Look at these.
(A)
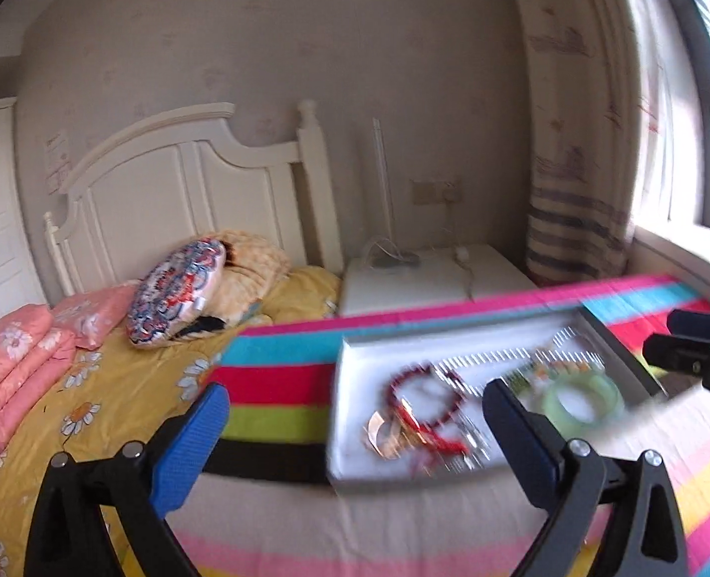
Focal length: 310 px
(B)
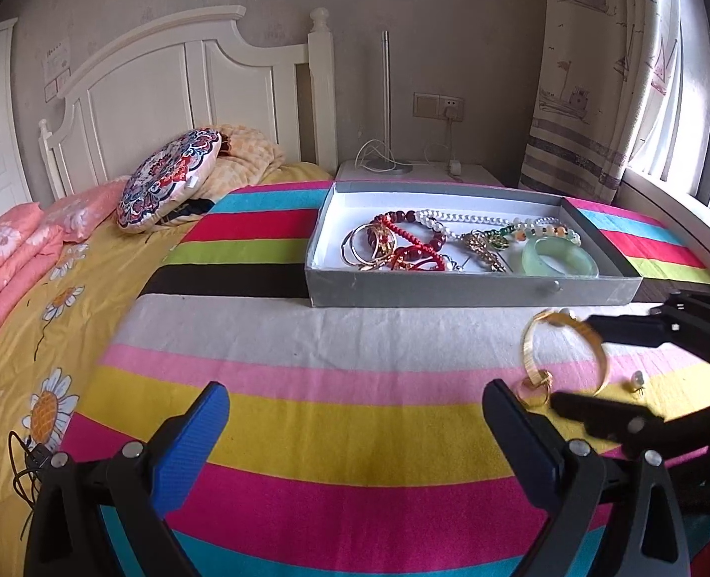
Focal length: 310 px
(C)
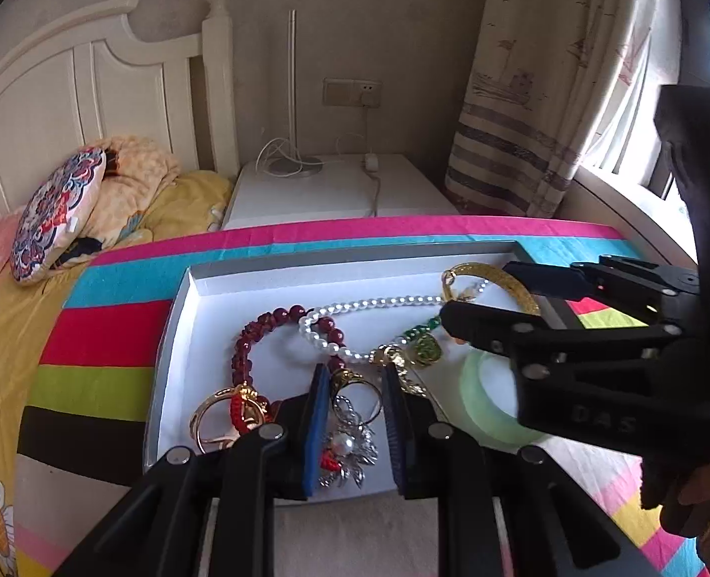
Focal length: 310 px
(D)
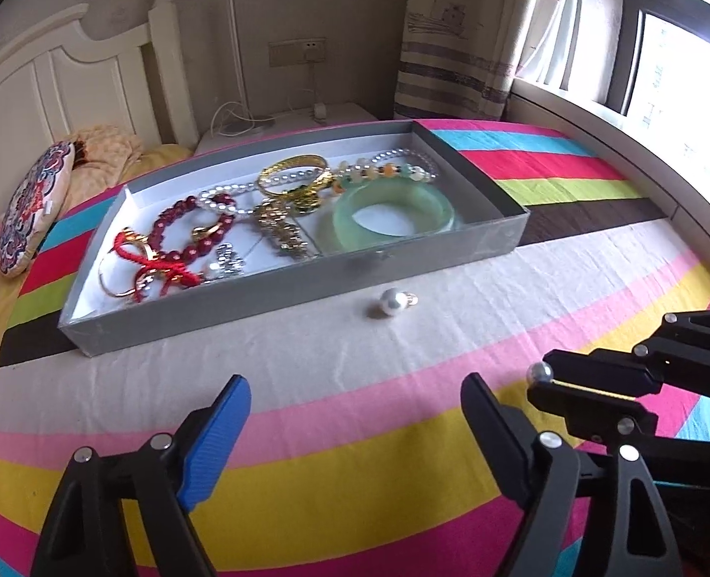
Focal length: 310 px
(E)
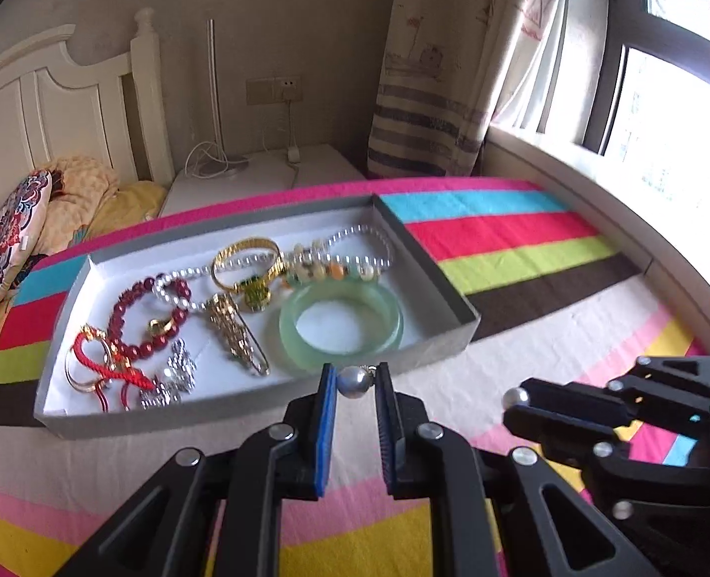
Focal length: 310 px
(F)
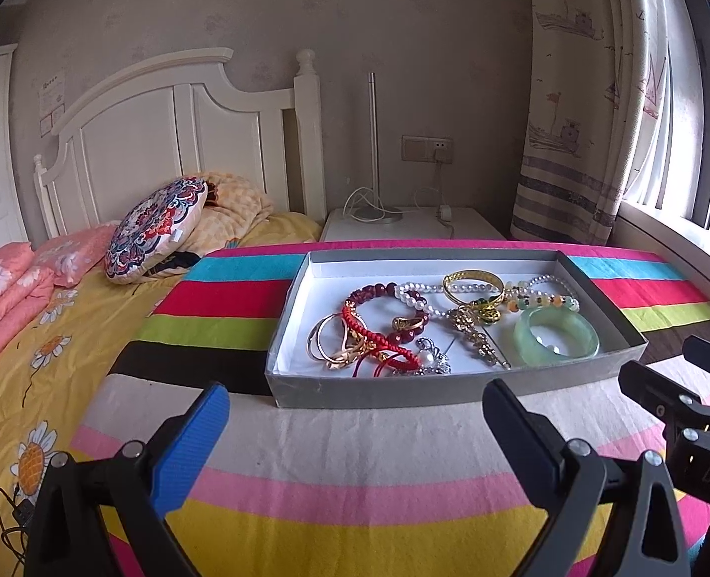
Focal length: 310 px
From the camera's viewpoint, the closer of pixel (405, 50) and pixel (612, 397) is pixel (612, 397).
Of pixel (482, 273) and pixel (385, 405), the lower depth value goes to pixel (385, 405).
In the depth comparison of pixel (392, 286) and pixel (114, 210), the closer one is pixel (392, 286).
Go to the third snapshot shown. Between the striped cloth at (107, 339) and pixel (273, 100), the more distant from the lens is pixel (273, 100).
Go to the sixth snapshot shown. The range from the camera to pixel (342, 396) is 17.8 cm.
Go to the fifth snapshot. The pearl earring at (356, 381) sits 12.1 cm from the camera.
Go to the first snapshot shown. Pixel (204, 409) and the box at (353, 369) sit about 23.2 cm from each other.
